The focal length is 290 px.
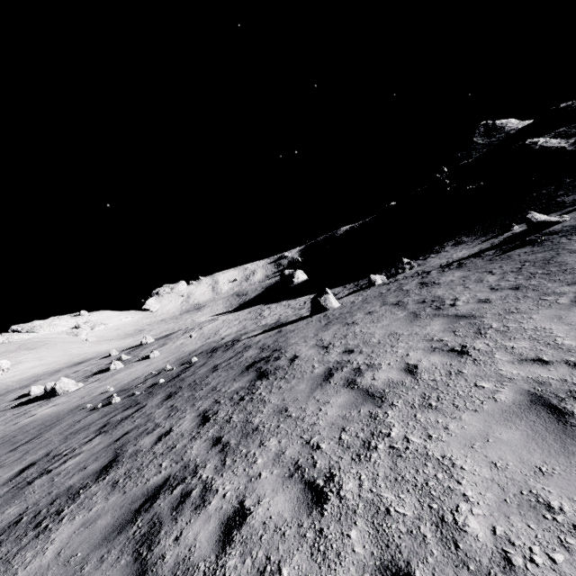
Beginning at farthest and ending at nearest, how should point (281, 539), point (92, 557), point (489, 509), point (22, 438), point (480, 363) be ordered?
point (22, 438) > point (480, 363) > point (92, 557) > point (281, 539) > point (489, 509)

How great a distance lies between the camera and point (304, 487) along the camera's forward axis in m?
3.66

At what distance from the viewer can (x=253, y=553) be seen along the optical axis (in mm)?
3002

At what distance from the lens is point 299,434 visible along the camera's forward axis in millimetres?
4879

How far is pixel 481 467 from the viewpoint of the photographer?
3.12 metres

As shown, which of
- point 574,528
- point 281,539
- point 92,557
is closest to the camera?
point 574,528

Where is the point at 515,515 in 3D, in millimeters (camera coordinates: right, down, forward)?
(2008, 2008, 2545)

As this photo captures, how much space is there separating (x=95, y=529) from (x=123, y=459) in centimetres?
218

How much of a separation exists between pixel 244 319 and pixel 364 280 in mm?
14647

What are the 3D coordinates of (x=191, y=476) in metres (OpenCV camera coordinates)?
(-1.61, 3.13, 4.78)

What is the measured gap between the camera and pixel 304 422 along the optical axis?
5.19 metres

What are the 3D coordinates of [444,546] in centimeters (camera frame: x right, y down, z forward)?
(135, 223, 248)

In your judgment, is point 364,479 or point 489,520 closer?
point 489,520

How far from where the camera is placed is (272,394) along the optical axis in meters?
6.95

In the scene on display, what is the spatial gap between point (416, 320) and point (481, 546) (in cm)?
681

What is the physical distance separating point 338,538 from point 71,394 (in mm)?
24588

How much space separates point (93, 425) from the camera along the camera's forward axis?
1031 cm

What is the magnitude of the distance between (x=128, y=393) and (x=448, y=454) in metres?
14.6

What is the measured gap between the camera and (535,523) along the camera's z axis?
7.99ft

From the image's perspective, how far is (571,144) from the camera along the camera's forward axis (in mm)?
31375

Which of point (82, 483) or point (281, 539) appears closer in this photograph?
point (281, 539)

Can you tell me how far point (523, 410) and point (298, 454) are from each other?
3.10 metres
